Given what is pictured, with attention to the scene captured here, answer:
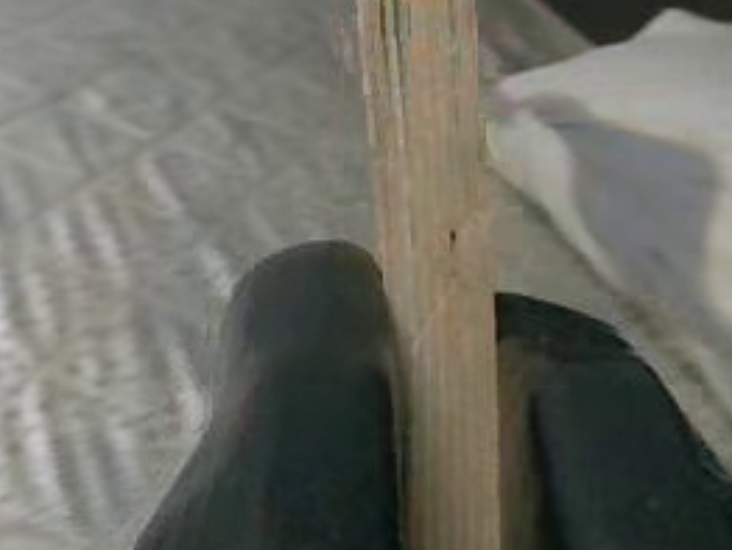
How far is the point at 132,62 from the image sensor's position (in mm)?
966

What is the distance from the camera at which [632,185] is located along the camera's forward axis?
823mm

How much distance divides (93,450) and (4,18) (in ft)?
1.732

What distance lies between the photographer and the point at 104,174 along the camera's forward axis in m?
0.815

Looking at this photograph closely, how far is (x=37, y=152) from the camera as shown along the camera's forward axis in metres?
0.814

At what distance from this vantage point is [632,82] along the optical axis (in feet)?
2.893

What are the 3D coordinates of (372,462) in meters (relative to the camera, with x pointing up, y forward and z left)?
(-0.011, 0.066, 0.000)

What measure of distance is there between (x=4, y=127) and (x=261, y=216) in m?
0.202

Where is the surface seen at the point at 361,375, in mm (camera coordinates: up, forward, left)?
(-6, 72, 0)

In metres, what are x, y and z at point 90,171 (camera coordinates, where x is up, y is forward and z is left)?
(0.074, 0.810, 0.196)

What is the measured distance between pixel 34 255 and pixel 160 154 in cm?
17.0

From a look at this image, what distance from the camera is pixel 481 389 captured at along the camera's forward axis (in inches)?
3.02

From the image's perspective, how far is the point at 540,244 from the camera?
2.926 ft

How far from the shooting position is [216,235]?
30.93 inches

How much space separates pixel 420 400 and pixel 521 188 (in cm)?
86.4

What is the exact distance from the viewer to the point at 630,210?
821mm

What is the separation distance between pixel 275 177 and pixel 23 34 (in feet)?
0.900

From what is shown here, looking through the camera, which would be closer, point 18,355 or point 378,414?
point 378,414

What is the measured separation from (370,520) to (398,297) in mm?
21
